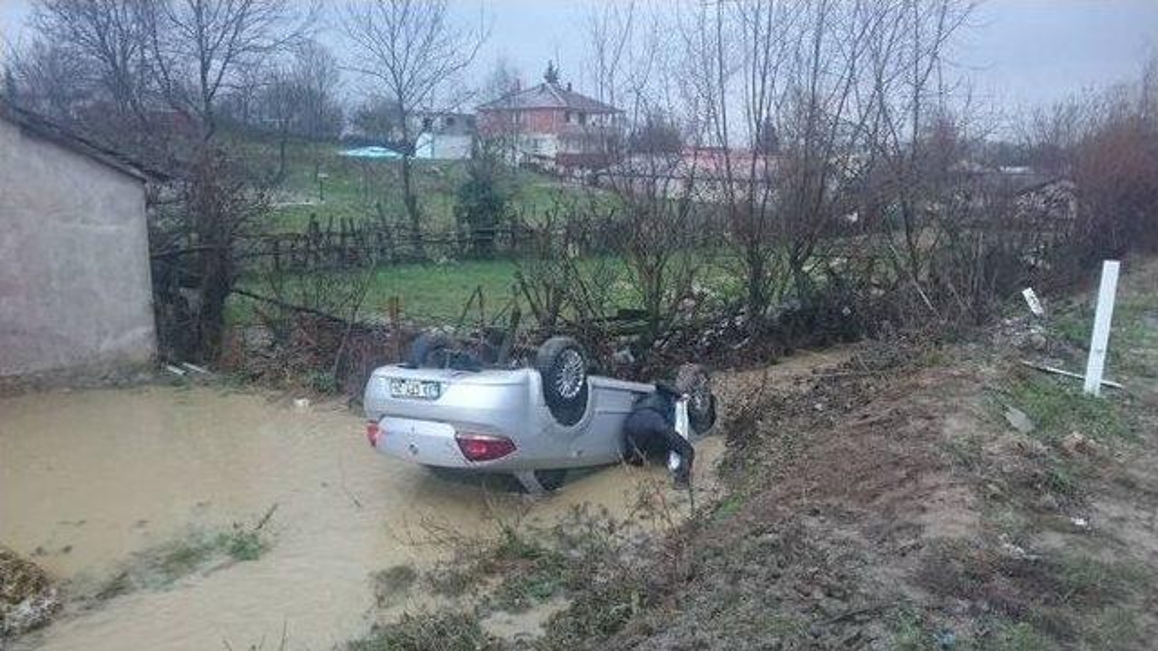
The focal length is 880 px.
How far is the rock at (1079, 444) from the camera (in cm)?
658.0
